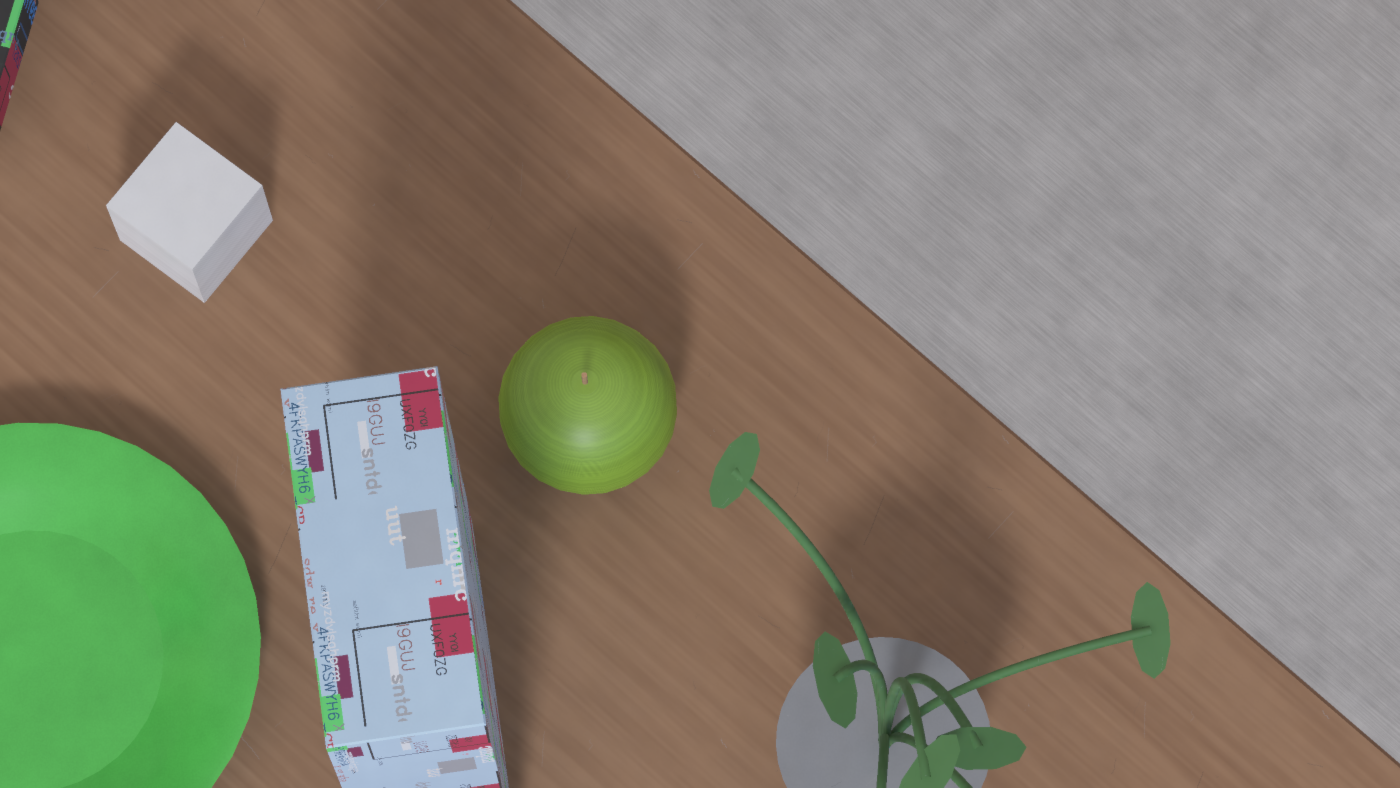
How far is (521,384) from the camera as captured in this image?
2.106 meters

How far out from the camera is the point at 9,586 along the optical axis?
2143 millimetres

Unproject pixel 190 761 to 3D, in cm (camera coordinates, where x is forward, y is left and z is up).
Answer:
(210.8, 21.9, -15.8)

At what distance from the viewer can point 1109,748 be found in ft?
6.957

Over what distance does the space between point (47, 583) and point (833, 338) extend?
0.363 metres

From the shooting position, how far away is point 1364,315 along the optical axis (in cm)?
295.1

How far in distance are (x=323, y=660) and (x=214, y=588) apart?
0.828 ft

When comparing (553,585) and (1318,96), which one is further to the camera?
(1318,96)

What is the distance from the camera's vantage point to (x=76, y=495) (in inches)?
84.56

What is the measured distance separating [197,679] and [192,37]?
0.988 feet

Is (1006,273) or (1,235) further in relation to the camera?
(1006,273)

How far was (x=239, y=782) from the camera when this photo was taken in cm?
212.1

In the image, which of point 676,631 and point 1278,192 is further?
point 1278,192

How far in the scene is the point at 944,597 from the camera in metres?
2.140

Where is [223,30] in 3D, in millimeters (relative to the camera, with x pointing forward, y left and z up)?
(2220, 216, 165)

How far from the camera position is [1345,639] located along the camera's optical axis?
289.4 cm

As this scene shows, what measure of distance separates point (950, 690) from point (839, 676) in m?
0.154
